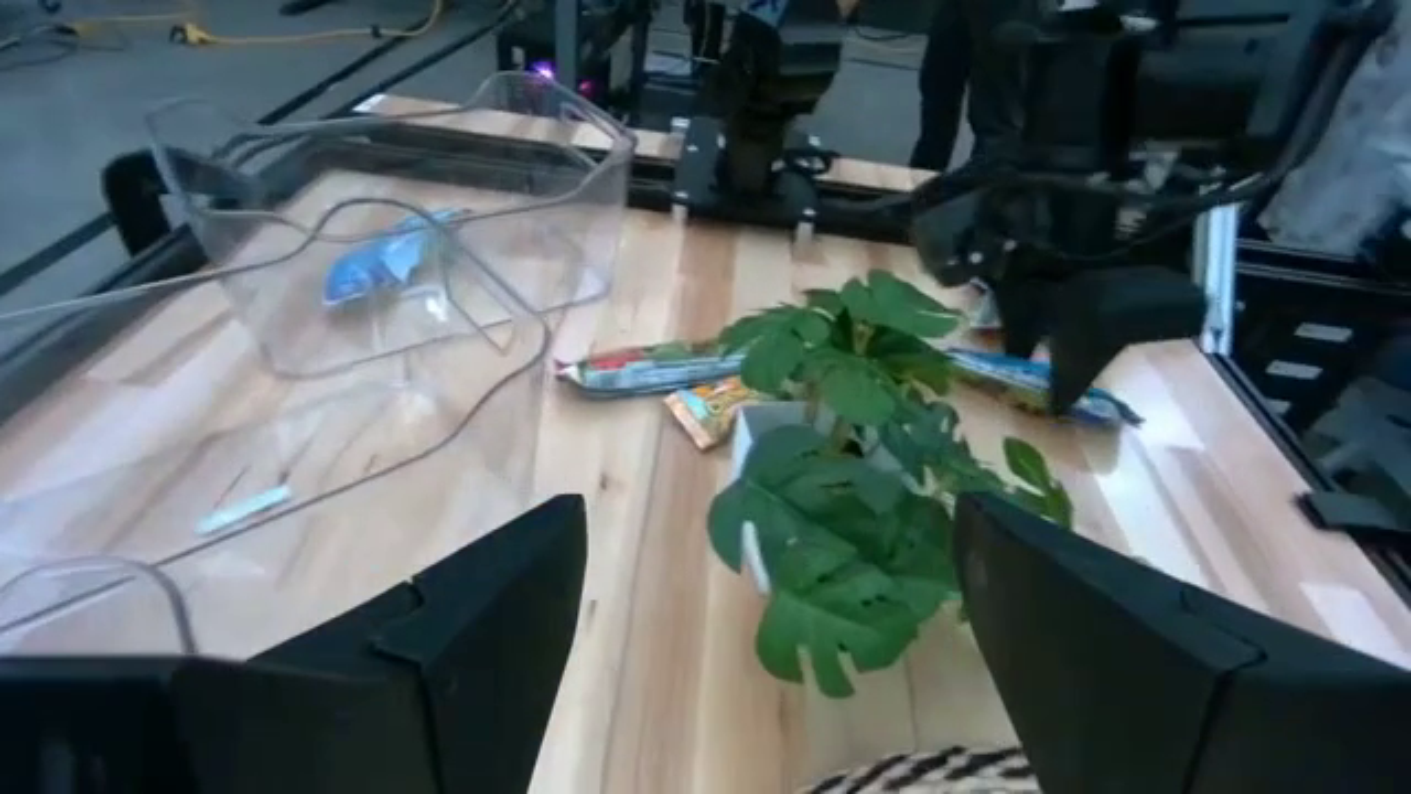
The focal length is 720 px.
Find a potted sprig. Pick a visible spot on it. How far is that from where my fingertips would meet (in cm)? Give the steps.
Where the fingertips would meet: pixel (777, 529), depth ≈ 11.0 cm
Potted sprig: pixel (830, 514), depth ≈ 24.0 cm
Forward = object depth − fingertip depth = 24.0 − 11.0 = 13.0 cm
Right of the fingertips ≈ 3.0 cm
Down from the fingertips ≈ 1.8 cm
Distance = √(forward² + right² + down²) = √(13.0² + 3.0² + 1.8²) = 13.5 cm
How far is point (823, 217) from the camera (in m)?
0.61
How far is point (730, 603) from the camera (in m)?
0.32
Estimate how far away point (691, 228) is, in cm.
59.9
